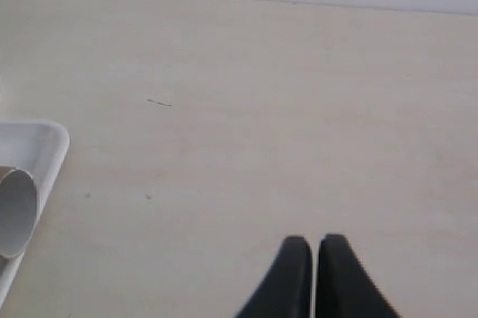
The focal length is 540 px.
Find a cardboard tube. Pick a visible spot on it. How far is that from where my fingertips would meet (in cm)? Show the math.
Where the fingertips would meet: pixel (317, 275), depth ≈ 12.0 cm
Cardboard tube: pixel (3, 195), depth ≈ 30.8 cm
Ahead = object depth − fingertip depth = 30.8 − 12.0 = 18.8 cm
Right of the fingertips ≈ -17.6 cm
Down from the fingertips ≈ 0.4 cm
Straight-line distance = √(ahead² + right² + down²) = √(18.8² + (-17.6)² + 0.4²) = 25.8 cm
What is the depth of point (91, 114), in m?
0.45
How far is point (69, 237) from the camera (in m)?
0.34
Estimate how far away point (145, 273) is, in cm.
32.1
